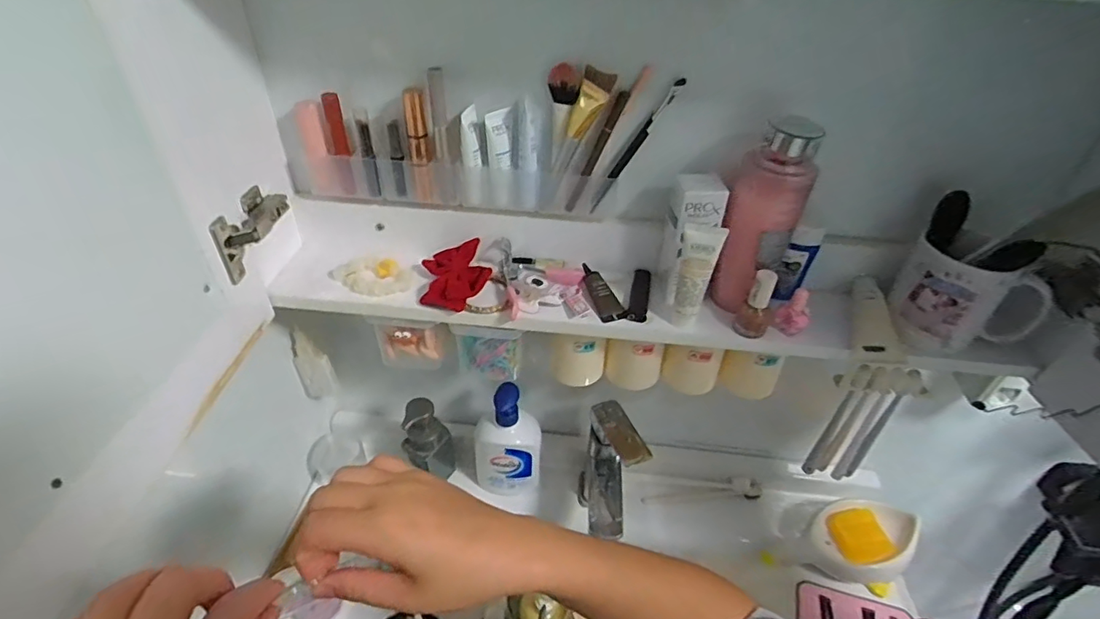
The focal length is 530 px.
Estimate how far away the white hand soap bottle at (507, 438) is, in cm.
69.8
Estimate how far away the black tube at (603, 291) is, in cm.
53.9
